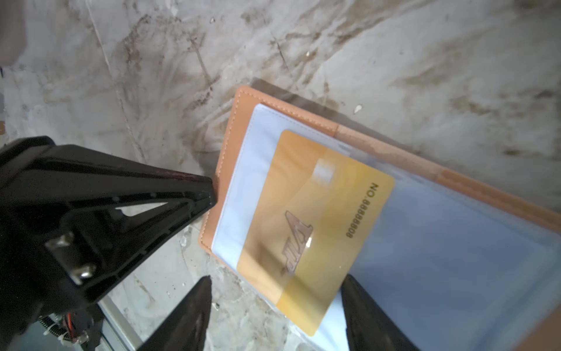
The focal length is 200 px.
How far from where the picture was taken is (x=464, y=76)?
7.5 centimetres

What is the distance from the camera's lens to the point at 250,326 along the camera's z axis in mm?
135

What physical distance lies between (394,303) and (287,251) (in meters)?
0.050

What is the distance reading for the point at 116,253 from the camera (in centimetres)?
10.9

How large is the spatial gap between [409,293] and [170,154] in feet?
0.545

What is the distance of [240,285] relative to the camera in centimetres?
13.5

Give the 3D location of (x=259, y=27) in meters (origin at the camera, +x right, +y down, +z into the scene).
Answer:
(-0.009, -0.076, 0.109)

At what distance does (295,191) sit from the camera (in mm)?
96

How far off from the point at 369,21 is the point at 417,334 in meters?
0.125

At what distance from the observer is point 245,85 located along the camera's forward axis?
116 millimetres

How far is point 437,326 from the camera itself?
7.7 cm

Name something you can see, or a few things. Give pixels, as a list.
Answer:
- clear sleeve (242,182)

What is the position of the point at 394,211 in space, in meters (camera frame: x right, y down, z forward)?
(0.047, 0.014, 0.079)

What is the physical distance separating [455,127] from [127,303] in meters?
0.301

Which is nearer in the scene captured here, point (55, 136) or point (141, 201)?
point (141, 201)

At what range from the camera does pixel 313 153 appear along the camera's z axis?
0.091 m

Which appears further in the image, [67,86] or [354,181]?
[67,86]

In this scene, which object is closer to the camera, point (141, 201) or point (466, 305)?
point (466, 305)
